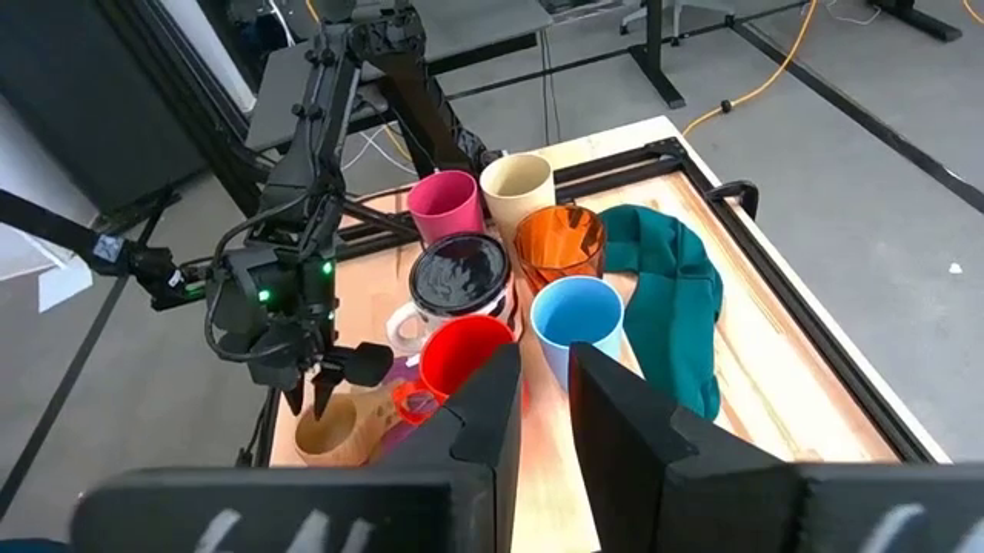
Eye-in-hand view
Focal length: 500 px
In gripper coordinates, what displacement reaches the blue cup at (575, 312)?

5.6 cm right, 13.3 cm down and 31.4 cm forward.

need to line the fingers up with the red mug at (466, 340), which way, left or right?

Left.

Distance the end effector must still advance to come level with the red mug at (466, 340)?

About 31.6 cm.

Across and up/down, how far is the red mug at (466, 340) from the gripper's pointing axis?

4.3 cm left and 16.2 cm down.

